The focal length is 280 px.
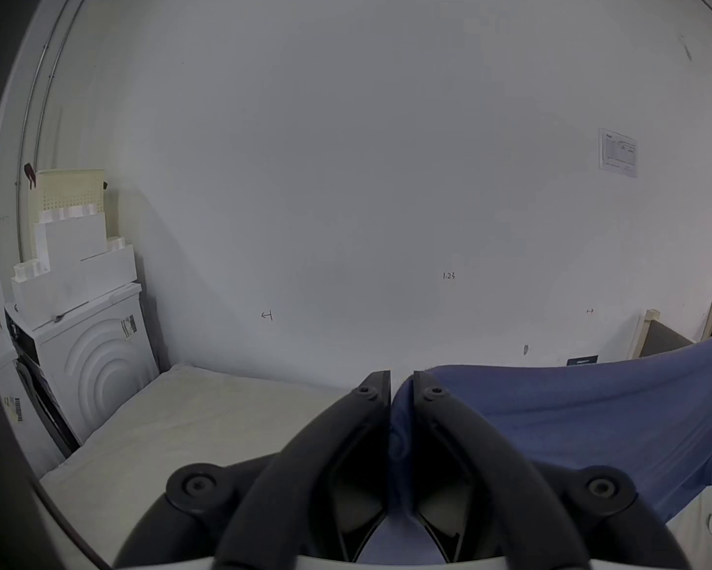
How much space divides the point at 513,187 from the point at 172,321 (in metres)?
1.509

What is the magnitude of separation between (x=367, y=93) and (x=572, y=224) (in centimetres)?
83.1

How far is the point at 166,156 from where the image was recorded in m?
0.921

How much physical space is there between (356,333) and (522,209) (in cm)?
71.0

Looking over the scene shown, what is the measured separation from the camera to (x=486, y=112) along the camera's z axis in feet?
2.262

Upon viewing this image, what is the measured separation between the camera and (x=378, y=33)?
0.663 metres

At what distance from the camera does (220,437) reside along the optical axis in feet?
2.387

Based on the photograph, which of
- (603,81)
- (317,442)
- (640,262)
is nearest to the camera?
(317,442)

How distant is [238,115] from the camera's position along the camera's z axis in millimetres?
825

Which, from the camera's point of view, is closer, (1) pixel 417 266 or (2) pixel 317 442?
(2) pixel 317 442

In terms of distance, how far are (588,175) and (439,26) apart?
74.9 centimetres

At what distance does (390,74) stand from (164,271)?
1194 millimetres

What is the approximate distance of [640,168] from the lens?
604mm

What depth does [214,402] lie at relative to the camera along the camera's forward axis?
868mm

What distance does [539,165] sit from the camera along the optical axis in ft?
2.316

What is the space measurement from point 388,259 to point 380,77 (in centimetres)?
60.0

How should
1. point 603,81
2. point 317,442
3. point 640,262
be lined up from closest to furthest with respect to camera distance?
point 317,442 → point 603,81 → point 640,262

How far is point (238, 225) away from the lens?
37.06 inches

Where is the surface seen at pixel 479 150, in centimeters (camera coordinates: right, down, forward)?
(37.6, -42.0, 73.2)

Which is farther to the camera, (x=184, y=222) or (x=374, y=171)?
(x=184, y=222)

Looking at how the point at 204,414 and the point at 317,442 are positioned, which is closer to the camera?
the point at 317,442

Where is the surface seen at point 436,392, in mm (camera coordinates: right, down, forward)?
(28, 39, 92)

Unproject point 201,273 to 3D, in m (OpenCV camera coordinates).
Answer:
(-0.628, -0.034, 1.030)
